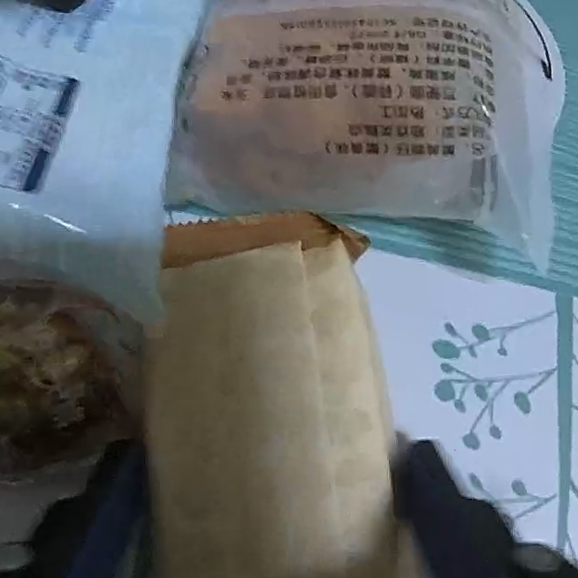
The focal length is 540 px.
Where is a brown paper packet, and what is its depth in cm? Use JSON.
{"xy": [271, 453], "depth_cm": 10.7}
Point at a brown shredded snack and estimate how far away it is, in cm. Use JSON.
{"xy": [15, 383], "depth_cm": 10.3}
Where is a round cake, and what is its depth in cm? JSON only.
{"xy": [360, 100], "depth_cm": 11.9}
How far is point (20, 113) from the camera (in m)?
0.11
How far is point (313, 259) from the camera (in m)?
0.13
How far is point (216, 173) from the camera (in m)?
0.14
